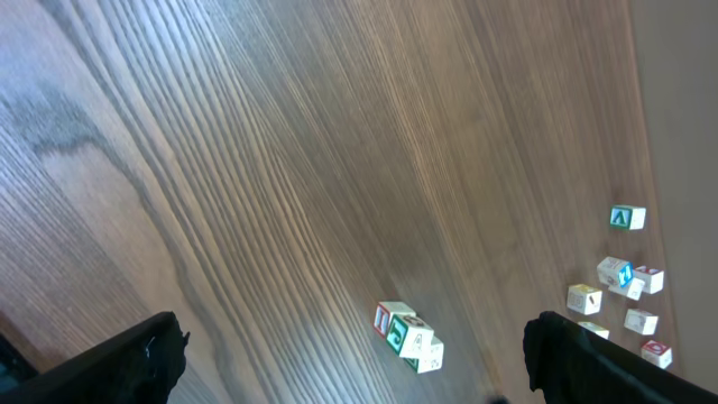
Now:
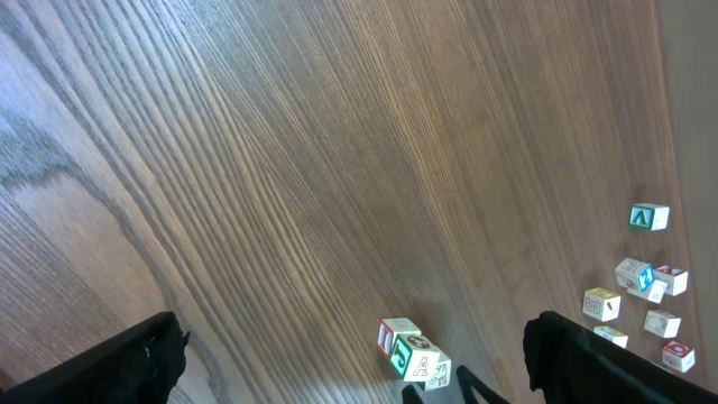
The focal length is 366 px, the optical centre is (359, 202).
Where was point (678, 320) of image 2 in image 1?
[655, 318]
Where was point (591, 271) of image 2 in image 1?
[575, 267]
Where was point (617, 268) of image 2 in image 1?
[599, 266]
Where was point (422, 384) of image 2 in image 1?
[416, 362]
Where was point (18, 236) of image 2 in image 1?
[44, 201]
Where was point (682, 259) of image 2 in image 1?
[658, 260]
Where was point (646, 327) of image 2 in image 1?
[626, 324]
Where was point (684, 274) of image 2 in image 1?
[661, 273]
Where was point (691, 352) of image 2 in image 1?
[668, 351]
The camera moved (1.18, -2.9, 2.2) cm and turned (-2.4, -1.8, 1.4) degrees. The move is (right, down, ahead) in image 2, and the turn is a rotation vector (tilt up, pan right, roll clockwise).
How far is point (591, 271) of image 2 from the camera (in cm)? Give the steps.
In image 1: (575, 267)
Lens distortion: small
With the camera's turn undone = (575, 267) rotated by (2.4, 1.8, -1.4) degrees = (591, 247)
Disparity in y = 247 - 271 = -24 px
Pixels from centre = 247 - 202 = 45 px
Depth = (focal length · move down - pixels from centre · move ahead) / disparity = (366 · (-2.9) - 45 · 2.2) / (-24) = (-1061.4 - 99) / (-24) = -1160.4 / (-24) = 48.4 cm
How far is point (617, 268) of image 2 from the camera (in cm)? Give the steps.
In image 1: (599, 266)
Lens distortion: small
With the camera's turn undone = (599, 266) rotated by (2.4, 1.8, -1.4) degrees = (616, 245)
Disparity in y = 245 - 268 = -23 px
Pixels from centre = 245 - 202 = 43 px
Depth = (focal length · move down - pixels from centre · move ahead) / disparity = (366 · (-2.9) - 43 · 2.2) / (-23) = (-1061.4 - 94.6) / (-23) = -1156 / (-23) = 50.3 cm
